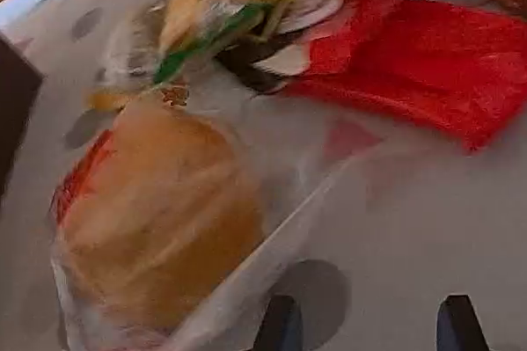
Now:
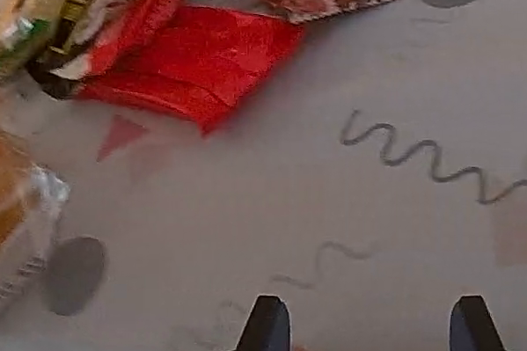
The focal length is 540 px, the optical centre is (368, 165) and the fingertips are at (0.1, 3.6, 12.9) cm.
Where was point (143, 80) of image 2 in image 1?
[381, 81]
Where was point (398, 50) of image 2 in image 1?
out of view
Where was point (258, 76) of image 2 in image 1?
[523, 89]
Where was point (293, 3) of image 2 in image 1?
out of view
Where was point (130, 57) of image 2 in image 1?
[361, 54]
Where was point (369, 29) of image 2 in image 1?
out of view
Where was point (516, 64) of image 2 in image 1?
out of view
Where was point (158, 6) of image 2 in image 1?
out of view
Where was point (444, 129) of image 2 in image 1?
out of view
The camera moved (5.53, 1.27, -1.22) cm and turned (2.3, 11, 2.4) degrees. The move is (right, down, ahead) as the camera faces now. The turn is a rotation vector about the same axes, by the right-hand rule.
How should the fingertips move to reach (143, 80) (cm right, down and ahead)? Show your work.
Match in image 1: (381, 81)
Lens distortion: too large to triangulate
Estimated depth ≈ 20.0 cm
Right of the camera ≈ -9.0 cm
Down from the camera ≈ -3.4 cm
From the fingertips = (right, down, depth) - fingertips = (-9.0, -3.4, 20.0) - (0.1, 3.6, 12.9) = (-9.1, -7.0, 7.1) cm
Would the fingertips close on that exact spot? no
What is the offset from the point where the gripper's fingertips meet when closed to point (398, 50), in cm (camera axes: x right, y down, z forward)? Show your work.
Match in image 1: out of view, so can't triangulate
Estimated depth ≈ 19.4 cm
Right of the camera = (x - centre x) * depth / focal length = (398 - 368) * 19.4 / 540 = 1.1 cm
Down from the camera = (y - centre y) * depth / focal length = (50 - 165) * 19.4 / 540 = -4.1 cm
From the fingertips = (right, down, depth) - fingertips = (1.1, -4.1, 19.4) - (0.1, 3.6, 12.9) = (1.0, -7.7, 6.5) cm
Would the fingertips close on that exact spot? no
